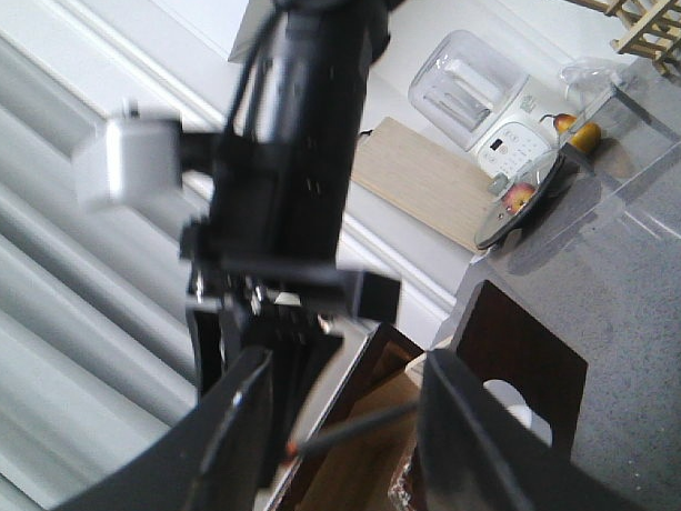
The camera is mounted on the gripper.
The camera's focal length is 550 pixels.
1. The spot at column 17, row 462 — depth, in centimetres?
72.9
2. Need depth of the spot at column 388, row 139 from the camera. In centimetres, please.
163.1
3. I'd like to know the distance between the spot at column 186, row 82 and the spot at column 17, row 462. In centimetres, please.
82.8
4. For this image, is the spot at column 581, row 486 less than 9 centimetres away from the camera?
yes
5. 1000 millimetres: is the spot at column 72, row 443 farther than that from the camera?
no
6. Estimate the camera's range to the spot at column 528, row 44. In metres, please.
1.529
